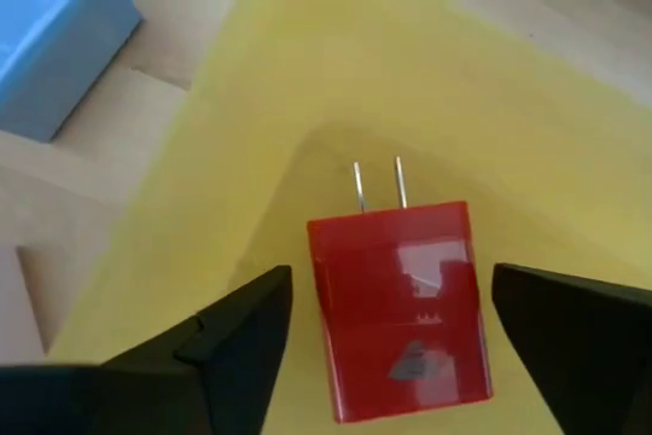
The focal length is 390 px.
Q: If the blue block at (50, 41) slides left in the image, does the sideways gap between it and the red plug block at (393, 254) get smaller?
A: No.
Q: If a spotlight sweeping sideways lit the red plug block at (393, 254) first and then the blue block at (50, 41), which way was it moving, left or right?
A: Left.
